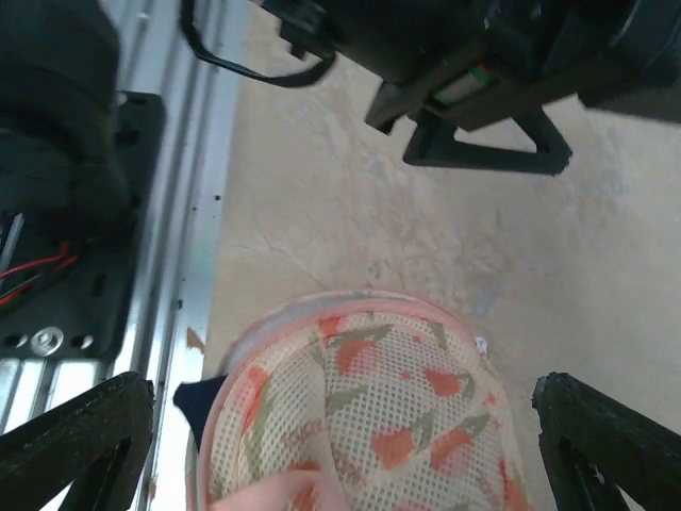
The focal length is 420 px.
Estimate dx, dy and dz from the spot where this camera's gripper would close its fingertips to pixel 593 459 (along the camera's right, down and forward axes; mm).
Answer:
(44, 3, -22)

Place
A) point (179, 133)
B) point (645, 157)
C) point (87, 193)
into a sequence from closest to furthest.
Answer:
point (87, 193) → point (179, 133) → point (645, 157)

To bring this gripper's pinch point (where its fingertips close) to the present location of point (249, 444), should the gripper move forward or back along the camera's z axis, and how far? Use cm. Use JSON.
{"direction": "forward", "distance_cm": 9.6}

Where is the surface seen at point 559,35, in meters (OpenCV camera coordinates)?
(0.052, -0.052, 0.098)

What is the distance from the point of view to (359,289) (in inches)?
11.08

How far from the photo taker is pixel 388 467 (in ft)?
0.61

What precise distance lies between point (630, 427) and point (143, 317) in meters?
0.26

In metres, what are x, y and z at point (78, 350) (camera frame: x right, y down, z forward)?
(-0.151, 0.056, 0.237)

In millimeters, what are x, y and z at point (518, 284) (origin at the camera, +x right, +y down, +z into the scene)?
(129, 23, 302)

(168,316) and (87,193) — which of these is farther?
(168,316)

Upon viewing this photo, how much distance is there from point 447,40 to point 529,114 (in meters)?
0.10

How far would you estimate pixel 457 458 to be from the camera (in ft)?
0.67

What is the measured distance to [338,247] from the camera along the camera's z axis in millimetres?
293

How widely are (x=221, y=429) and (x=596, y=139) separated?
1.260 feet

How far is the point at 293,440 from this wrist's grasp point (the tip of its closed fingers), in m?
0.11

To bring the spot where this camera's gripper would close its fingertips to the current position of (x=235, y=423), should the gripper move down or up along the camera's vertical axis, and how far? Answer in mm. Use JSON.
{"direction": "down", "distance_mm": 48}

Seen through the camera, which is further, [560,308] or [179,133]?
[179,133]

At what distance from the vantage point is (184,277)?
28.5 centimetres

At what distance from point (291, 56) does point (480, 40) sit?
30.0cm

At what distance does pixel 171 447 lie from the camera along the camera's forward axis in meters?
0.24

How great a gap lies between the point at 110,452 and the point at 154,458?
18.9cm

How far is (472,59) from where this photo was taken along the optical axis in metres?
0.10

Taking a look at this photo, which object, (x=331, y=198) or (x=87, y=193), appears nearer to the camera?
(x=87, y=193)

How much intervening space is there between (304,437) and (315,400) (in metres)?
0.02

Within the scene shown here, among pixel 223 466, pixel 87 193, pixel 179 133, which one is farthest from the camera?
pixel 179 133

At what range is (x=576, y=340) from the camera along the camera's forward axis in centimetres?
29.0

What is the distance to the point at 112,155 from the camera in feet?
0.74
